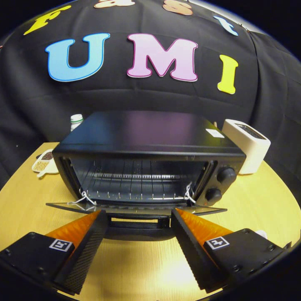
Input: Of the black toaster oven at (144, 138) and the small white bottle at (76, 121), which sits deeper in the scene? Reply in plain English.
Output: The more distant is the small white bottle.
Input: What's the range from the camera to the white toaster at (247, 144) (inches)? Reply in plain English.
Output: About 15.1 in from the camera.
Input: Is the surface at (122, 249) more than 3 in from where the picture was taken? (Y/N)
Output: Y.
